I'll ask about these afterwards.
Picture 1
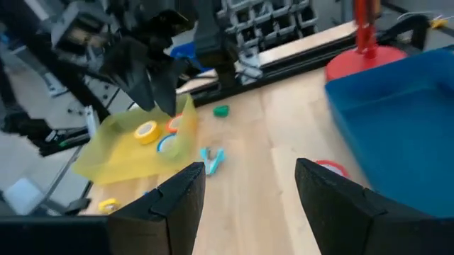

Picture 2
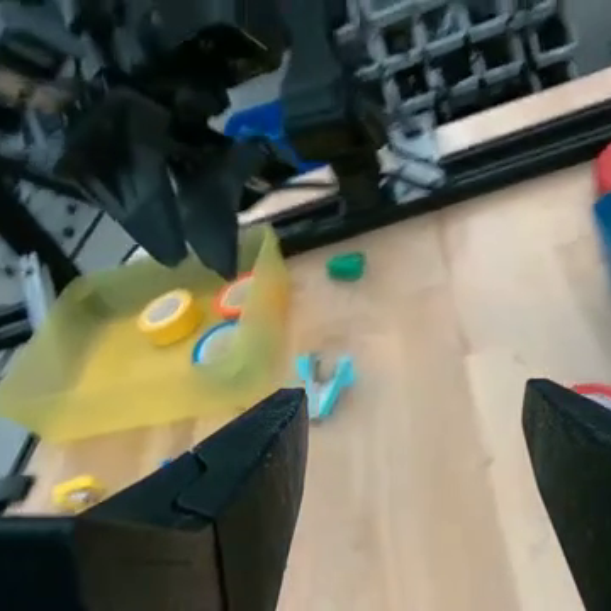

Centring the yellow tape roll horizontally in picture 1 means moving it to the right.
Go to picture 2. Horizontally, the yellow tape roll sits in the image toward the left.
